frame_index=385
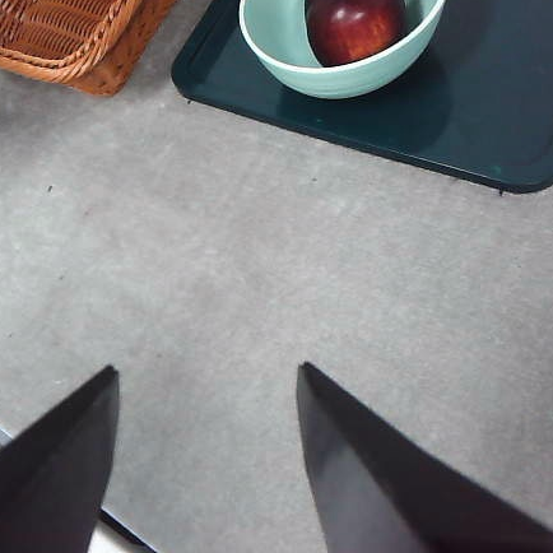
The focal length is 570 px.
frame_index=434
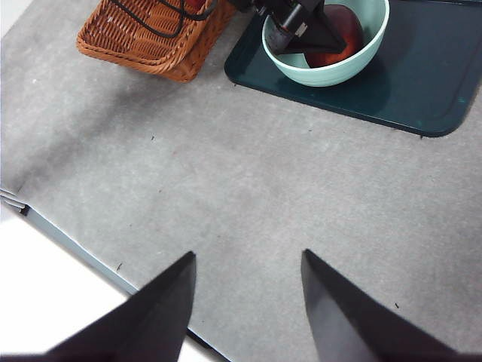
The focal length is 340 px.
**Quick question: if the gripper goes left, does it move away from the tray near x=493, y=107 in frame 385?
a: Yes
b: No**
a: Yes

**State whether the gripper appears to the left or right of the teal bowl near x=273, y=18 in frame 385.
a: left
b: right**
a: left

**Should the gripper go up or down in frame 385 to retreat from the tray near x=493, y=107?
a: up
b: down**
b: down

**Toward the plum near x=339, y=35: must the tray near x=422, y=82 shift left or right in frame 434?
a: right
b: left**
b: left

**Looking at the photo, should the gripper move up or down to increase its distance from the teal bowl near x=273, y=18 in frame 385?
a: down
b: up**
a: down

